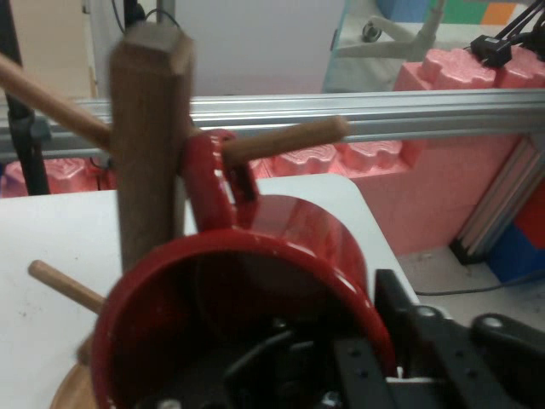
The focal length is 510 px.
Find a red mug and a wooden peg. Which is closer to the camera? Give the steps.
Red mug: at (192, 306), depth ≈ 22.7 cm
Wooden peg: at (152, 60), depth ≈ 15.2 cm
Comparison: 15.2 < 22.7
Answer: wooden peg
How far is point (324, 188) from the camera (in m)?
0.595
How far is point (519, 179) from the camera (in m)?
1.140
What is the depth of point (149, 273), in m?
0.163
